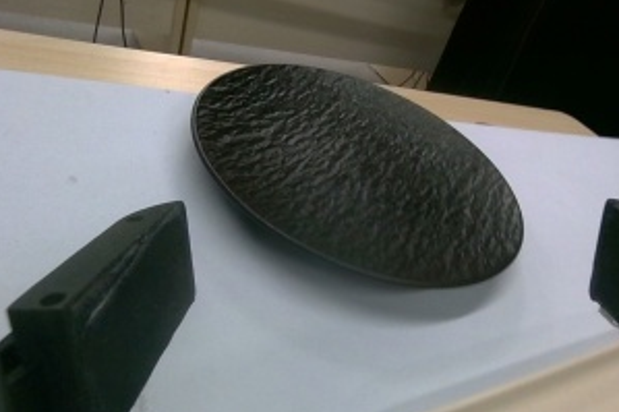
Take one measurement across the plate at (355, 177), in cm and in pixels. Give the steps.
Real size ~ 19.9 cm
Edge pixels: (198, 96), (517, 255)
Apparent size = sqrt((517 - 198)**2 + (255 - 96)**2) = 356 px
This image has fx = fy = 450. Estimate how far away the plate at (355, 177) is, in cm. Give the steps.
Distance from the camera = focal length * real size / apparent size = 450 * 19.9 / 356 = 25.2 cm
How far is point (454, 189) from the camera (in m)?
0.301
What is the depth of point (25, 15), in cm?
113.7
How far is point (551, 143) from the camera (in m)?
0.490
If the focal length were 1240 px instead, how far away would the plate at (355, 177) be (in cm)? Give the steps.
Distance from the camera = focal length * real size / apparent size = 1240 * 19.9 / 356 = 69.3 cm
